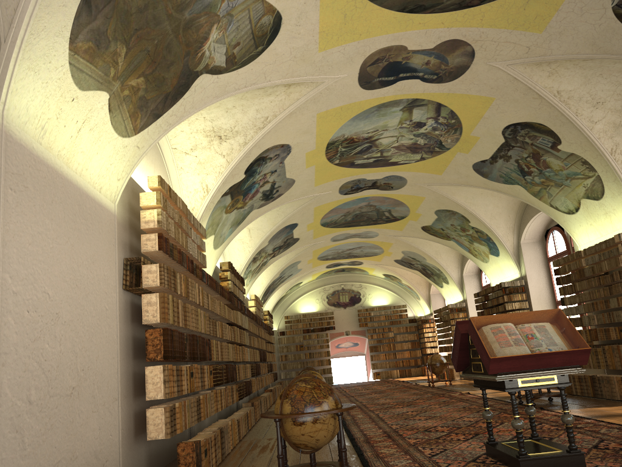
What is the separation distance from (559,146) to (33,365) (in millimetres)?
12799

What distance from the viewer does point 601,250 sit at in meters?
13.7

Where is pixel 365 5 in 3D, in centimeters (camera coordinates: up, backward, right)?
(405, -913, 93)

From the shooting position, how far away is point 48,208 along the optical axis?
5936 mm

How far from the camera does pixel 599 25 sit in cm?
957

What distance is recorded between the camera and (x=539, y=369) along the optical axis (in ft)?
21.9

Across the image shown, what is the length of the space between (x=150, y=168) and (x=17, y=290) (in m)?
5.96

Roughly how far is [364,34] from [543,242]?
13.7m

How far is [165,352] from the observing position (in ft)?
26.7

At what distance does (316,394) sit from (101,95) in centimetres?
464

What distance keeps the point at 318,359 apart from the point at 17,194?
33.0 meters

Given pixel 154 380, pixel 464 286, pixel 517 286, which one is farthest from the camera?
pixel 464 286

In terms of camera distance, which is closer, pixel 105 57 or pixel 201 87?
pixel 105 57

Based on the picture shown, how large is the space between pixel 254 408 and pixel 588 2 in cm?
1263

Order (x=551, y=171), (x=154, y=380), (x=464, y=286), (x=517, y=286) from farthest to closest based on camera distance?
(x=464, y=286), (x=517, y=286), (x=551, y=171), (x=154, y=380)

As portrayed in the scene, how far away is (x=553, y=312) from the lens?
7.20 m

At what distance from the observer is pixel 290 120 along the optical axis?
12.2 metres

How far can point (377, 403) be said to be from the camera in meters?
18.1

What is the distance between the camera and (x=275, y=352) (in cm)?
3497

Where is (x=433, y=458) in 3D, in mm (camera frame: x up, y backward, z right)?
(-3165, -7955, 1808)

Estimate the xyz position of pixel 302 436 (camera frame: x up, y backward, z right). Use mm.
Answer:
(-2396, -6726, -102)

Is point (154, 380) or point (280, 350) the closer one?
point (154, 380)
